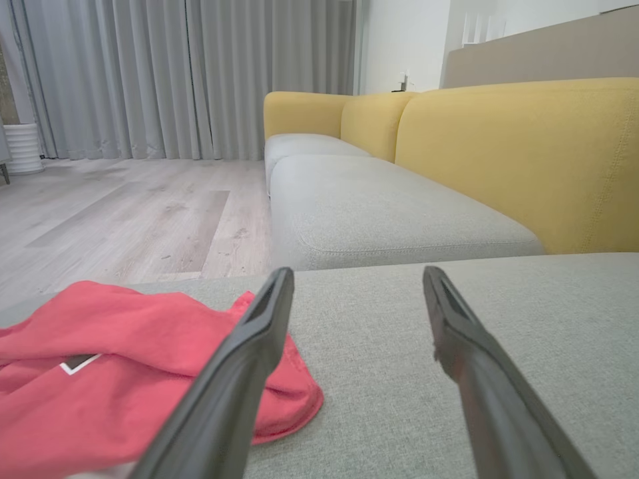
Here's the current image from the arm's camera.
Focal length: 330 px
Operator: Locate a yellow backrest and estimate the distance from the camera (m). Answer skip if you can't see it.
Robot: (551, 160), 0.70 metres
Operator: Find out if point (501, 367) is farther than 0.03 metres from the camera
Answer yes or no.
Robot: yes
